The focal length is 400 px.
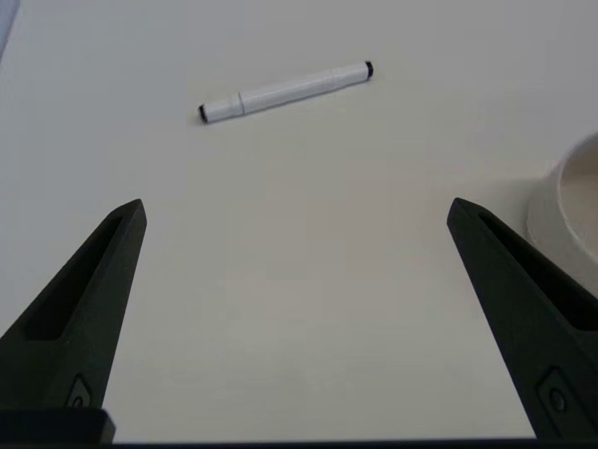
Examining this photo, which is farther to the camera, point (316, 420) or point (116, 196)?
point (116, 196)

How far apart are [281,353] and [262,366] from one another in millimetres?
16

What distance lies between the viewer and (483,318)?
0.279 m

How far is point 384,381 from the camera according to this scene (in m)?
0.263

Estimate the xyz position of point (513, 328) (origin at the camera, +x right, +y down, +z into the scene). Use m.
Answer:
(0.047, 0.023, 0.091)

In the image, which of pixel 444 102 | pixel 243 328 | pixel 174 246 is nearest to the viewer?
pixel 243 328

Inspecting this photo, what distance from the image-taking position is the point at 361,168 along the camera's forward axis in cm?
32.8

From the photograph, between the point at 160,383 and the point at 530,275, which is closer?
the point at 530,275

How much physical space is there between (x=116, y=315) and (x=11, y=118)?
0.376 metres

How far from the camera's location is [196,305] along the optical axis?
0.286 meters

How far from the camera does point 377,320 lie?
0.916 feet

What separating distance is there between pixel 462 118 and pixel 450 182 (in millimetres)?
64

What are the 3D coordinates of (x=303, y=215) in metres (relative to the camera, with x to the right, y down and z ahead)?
(0.003, -0.007, 0.312)

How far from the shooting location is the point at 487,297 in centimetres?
10.3

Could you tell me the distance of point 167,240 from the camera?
0.307m

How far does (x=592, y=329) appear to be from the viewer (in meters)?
0.079

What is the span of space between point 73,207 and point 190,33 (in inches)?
8.17

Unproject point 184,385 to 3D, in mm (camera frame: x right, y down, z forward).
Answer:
(-78, 108, 265)

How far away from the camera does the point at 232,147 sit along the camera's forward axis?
0.340 m

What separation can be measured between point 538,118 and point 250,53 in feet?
0.842

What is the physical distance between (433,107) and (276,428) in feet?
0.916

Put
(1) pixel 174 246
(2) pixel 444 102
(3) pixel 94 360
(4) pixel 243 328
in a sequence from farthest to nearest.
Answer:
(2) pixel 444 102 > (1) pixel 174 246 > (4) pixel 243 328 > (3) pixel 94 360

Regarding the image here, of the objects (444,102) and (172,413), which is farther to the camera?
(444,102)
